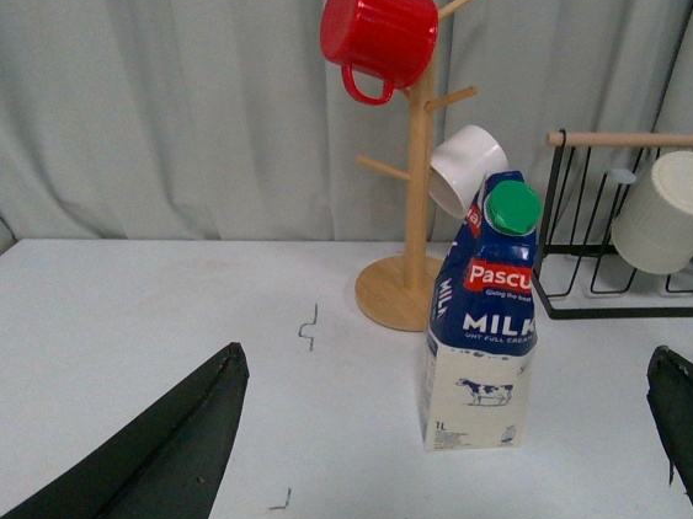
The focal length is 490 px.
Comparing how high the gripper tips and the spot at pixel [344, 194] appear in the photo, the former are lower.
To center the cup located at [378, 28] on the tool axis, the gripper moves 1.9cm left and 2.9cm up.
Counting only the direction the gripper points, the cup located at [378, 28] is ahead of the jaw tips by 30.6cm.
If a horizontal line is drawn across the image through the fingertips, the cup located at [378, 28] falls above it.
